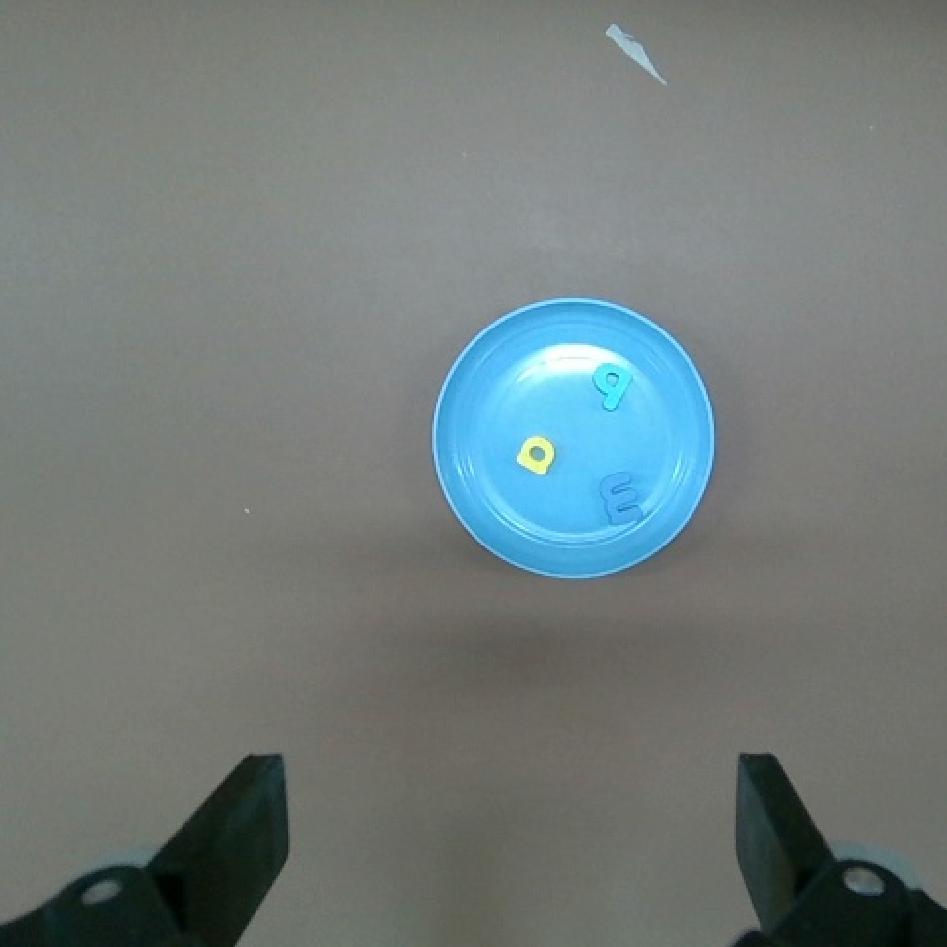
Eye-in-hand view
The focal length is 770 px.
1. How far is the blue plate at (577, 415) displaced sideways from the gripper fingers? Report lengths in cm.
right by 2.0 centimetres
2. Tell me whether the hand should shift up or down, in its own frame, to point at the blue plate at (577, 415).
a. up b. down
a
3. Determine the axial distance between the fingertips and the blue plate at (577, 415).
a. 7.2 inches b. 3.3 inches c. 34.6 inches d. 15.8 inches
d
